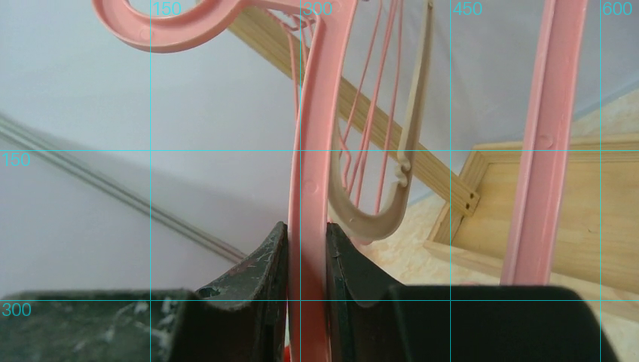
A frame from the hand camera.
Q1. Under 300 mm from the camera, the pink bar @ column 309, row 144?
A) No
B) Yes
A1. B

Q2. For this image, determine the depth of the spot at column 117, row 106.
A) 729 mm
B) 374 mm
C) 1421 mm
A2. A

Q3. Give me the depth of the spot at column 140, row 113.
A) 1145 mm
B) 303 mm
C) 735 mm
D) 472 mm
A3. C

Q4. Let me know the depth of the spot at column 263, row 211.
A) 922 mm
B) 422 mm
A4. A

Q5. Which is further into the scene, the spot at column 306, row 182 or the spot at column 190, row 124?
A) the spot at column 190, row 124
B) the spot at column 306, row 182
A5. A

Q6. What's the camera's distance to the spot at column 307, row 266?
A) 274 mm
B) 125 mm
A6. B

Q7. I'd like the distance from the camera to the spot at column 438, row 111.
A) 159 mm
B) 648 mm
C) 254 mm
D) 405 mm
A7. B

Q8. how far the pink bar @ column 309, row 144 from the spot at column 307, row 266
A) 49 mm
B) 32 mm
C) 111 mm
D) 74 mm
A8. A

